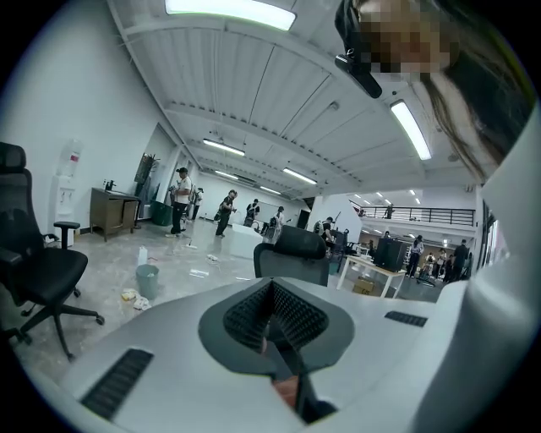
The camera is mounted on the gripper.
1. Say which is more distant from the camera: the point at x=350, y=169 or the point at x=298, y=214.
The point at x=298, y=214
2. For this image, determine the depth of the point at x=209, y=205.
5.31 m
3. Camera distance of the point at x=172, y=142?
3.32 m
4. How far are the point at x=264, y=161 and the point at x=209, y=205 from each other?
3.03 m
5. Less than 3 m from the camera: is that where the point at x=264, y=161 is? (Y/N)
N
